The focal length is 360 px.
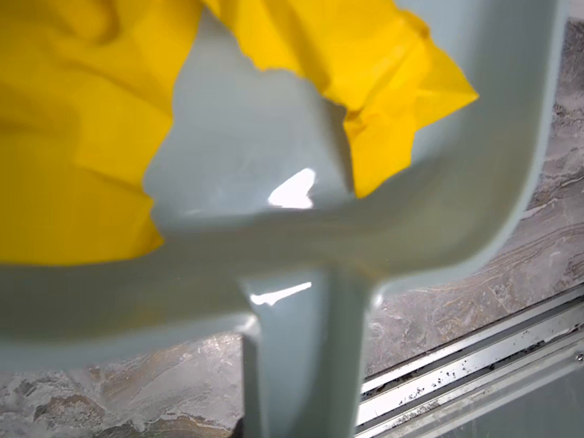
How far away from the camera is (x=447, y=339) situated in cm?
36.9

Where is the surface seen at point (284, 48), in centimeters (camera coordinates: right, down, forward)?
(-0.2, -3.5, 8.1)

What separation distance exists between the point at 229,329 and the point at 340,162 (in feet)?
0.186

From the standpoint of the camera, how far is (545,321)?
0.391 m

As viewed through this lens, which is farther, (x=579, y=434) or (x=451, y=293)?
(x=579, y=434)

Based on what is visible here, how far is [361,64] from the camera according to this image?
8.3cm

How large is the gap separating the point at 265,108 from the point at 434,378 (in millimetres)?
369

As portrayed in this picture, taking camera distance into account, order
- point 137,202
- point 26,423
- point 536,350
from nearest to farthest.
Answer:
1. point 137,202
2. point 26,423
3. point 536,350

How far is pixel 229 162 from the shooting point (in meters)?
0.090

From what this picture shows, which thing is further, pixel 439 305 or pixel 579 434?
pixel 579 434

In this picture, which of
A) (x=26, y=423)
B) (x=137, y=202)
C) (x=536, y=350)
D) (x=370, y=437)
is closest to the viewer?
(x=137, y=202)

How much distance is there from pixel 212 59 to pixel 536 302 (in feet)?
1.434

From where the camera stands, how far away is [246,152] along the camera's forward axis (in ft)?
0.296

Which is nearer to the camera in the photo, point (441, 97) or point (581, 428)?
point (441, 97)

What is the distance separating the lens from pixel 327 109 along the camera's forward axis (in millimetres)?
92

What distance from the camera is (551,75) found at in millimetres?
79

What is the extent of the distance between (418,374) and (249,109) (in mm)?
359

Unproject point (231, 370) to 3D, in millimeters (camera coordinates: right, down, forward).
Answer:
(-56, 131, 326)

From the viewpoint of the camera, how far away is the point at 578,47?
1.193 ft

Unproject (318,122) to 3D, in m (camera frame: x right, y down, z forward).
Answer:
(0.007, -0.023, 0.092)

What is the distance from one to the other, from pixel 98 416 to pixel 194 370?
0.088 m

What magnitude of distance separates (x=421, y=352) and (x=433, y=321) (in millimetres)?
33

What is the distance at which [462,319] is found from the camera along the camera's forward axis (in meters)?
0.370
